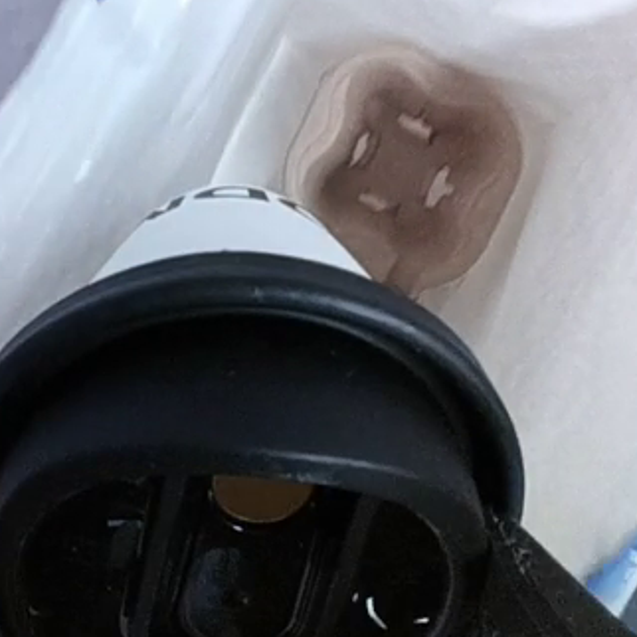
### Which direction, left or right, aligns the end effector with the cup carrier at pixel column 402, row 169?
The answer is right.

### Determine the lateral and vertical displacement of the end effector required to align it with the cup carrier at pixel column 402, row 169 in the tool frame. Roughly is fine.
Go 0.09 m right and 0.05 m down.

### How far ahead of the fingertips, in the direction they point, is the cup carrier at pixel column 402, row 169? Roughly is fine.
Roughly 0.27 m.

